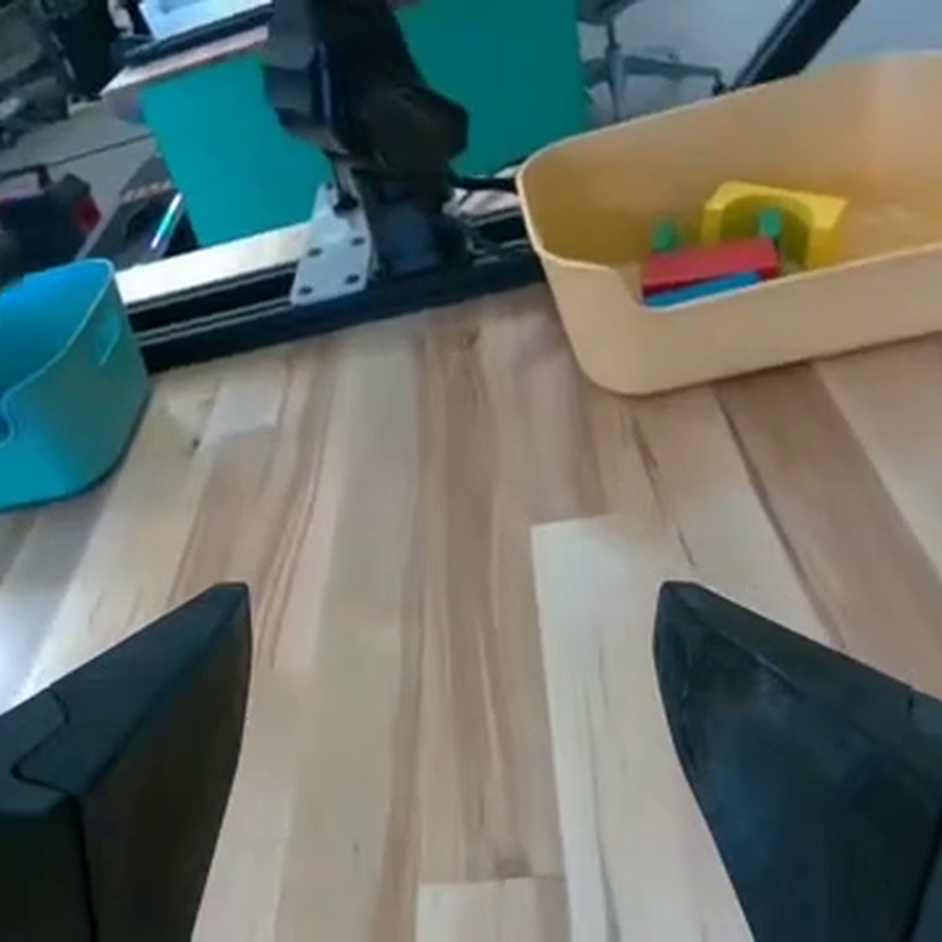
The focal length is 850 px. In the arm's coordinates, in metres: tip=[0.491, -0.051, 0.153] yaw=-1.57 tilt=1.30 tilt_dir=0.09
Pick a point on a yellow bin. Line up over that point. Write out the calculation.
Yellow bin: at (854, 132)
Going straight down, the gripper lands: below the image
Gap right in the image ≈ 0.204 m
Gap up in the image ≈ 0.367 m
Image right, in the arm's axes = (cos(yaw), sin(yaw)) = (cos(-1.57), sin(-1.57)) = (0.001, -1.000)
Image up, in the arm's axes = (-sin(yaw), cos(yaw)) = (1.000, 0.001)
Move = gap right × image right + gap up × image up = 0.204 × (0.001, -1.000) + 0.367 × (1.000, 0.001) = (0.367, -0.204) m
Goal = tip + move = (0.491, -0.051) + (0.367, -0.204) = (0.858, -0.255) m
Distance to move = √(0.367² + (-0.204)²) = 0.420 m
Lined up to begin with (within 0.02 m)? 0.420 ≥ 0.02, so no
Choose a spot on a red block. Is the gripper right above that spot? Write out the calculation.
Red block: at (684, 265)
Going straight down, the gripper lands: below the image
Gap right in the image ≈ 0.103 m
Gap up in the image ≈ 0.314 m
Image right, in the arm's axes = (cos(yaw), sin(yaw)) = (cos(-1.57), sin(-1.57)) = (0.001, -1.000)
Image up, in the arm's axes = (-sin(yaw), cos(yaw)) = (1.000, 0.001)
Move = gap right × image right + gap up × image up = 0.103 × (0.001, -1.000) + 0.314 × (1.000, 0.001) = (0.314, -0.103) m
Goal = tip + move = (0.491, -0.051) + (0.314, -0.103) = (0.805, -0.154) m
Distance to move = √(0.314² + (-0.103)²) = 0.330 m
Lined up (within 0.02 m)? 0.330 ≥ 0.02, so no
